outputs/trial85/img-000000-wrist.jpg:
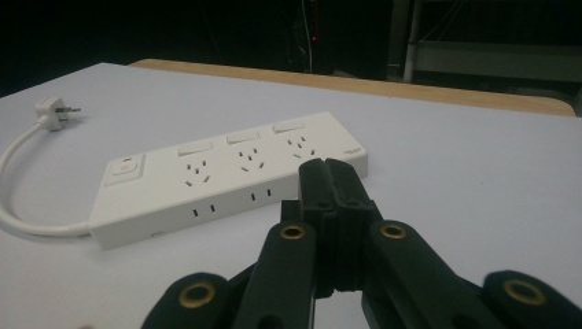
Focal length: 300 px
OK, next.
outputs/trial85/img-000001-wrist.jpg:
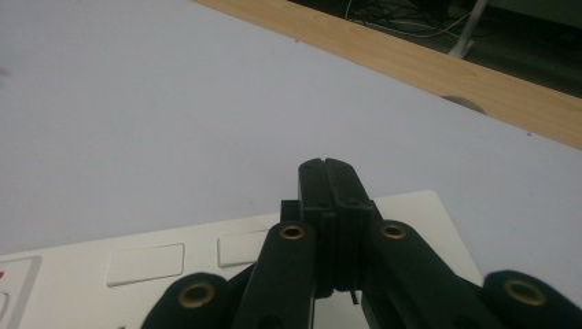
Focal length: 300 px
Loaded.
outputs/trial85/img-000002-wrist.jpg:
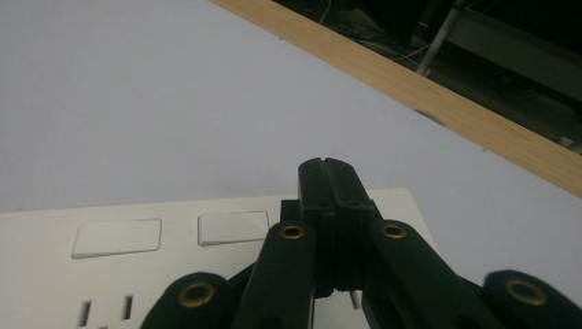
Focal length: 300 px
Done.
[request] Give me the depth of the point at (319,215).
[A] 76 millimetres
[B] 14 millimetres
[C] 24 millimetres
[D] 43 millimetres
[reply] A
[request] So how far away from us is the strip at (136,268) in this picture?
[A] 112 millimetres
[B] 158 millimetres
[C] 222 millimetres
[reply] A
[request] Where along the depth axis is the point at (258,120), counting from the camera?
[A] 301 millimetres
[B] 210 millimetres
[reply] B
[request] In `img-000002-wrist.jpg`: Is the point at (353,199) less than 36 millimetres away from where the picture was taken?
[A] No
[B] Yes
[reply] A
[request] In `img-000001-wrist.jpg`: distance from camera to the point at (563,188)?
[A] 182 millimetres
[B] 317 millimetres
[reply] A
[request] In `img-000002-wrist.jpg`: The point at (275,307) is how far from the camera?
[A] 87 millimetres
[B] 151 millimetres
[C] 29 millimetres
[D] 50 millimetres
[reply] D
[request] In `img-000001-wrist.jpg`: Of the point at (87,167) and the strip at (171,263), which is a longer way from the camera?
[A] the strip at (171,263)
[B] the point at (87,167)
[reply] B
